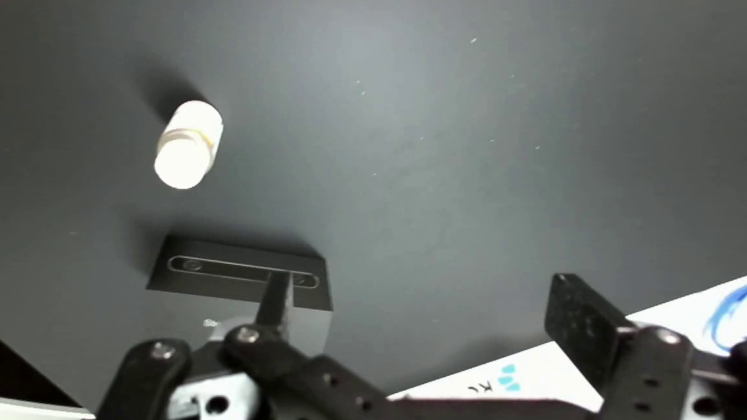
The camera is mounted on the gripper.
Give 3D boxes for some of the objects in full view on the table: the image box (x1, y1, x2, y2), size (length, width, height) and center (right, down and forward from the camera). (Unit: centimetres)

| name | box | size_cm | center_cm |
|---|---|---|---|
| white bottle | [154, 101, 223, 190] | [4.8, 4.6, 10.7] | [-17.4, -7.0, 45.3] |

